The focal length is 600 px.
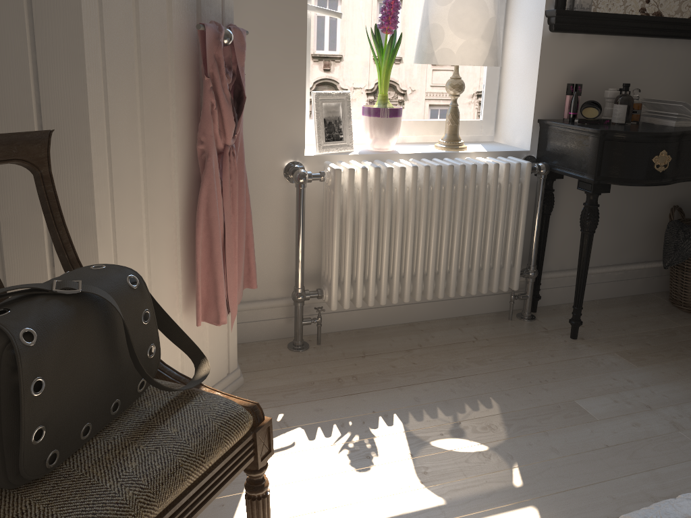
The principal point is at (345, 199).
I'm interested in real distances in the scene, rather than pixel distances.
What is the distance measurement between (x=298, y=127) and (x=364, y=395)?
3.04 feet

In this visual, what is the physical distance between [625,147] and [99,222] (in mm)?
1722

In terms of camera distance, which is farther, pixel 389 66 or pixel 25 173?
pixel 389 66

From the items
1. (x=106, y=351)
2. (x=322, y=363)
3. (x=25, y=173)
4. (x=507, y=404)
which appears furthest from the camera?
(x=322, y=363)

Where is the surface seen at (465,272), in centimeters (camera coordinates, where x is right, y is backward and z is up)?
(46, -227, -28)

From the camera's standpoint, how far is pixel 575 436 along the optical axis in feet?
5.62

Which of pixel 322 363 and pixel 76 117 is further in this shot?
pixel 322 363

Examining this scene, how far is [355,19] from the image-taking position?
233 centimetres

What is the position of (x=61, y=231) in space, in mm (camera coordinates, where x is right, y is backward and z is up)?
(-530, -1112, -60)

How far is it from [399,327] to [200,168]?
1.16 meters

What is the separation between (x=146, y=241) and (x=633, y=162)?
164 centimetres

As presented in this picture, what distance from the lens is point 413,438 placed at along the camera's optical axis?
1684mm

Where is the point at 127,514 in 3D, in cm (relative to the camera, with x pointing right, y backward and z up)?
(-28, -77, -41)

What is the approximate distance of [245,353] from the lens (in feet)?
6.99

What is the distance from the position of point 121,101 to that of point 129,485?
0.84m

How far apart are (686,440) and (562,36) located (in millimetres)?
1488

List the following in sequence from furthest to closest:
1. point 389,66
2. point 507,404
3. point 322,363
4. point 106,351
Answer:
point 389,66 → point 322,363 → point 507,404 → point 106,351

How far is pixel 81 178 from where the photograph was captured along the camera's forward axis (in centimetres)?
129

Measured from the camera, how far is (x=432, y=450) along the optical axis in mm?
1631

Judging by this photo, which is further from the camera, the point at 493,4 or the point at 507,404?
the point at 493,4

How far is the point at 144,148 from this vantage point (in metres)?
1.43

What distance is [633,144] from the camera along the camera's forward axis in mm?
2076

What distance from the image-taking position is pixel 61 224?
111cm
